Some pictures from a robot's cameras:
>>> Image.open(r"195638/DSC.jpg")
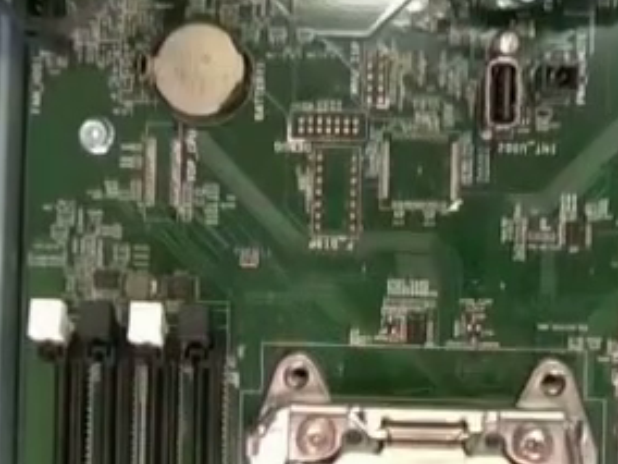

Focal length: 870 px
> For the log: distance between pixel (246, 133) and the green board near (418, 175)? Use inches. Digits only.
1.5
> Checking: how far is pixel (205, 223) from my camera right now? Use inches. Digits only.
7.6
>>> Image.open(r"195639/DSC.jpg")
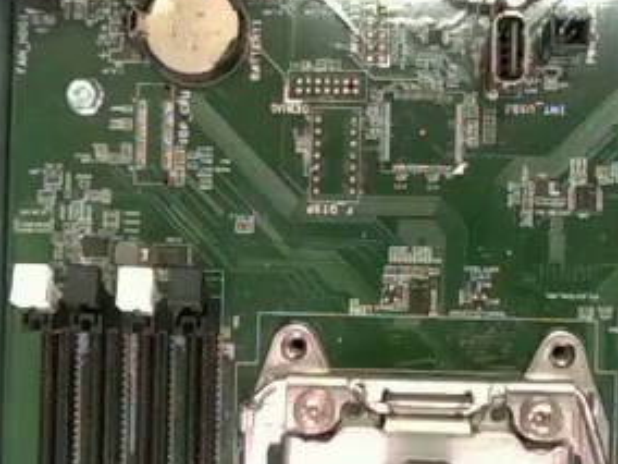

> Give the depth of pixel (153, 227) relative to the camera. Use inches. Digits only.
7.3
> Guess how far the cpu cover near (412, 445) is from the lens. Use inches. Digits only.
6.8
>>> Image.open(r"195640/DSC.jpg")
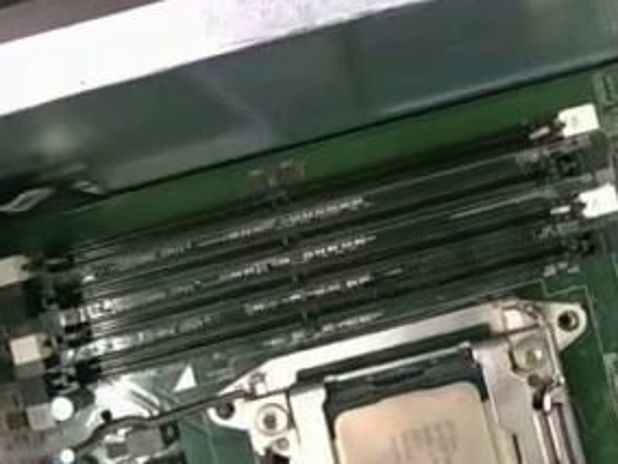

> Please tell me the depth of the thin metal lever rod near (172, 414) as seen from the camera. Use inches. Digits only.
9.2
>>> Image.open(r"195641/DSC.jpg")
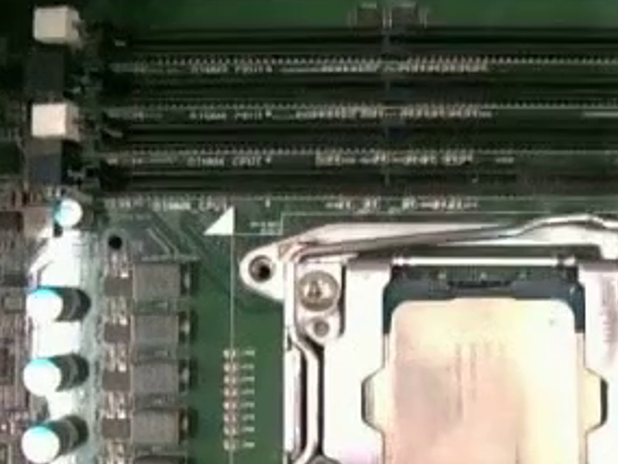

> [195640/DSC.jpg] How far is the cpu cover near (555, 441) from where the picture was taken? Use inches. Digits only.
8.6
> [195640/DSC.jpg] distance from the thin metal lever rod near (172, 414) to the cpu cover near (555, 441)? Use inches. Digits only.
4.0
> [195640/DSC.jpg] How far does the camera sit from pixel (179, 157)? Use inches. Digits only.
8.5
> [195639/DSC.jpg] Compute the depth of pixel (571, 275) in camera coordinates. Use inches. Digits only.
7.0
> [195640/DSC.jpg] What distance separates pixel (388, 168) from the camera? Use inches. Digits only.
8.9
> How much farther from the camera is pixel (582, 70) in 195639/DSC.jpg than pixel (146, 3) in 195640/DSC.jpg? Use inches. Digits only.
3.8
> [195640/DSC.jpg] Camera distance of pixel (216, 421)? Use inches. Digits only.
9.2
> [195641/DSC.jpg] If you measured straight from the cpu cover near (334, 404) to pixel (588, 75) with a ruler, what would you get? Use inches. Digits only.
3.5
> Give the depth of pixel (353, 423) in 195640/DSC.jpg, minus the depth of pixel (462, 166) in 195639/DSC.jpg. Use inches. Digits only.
1.6
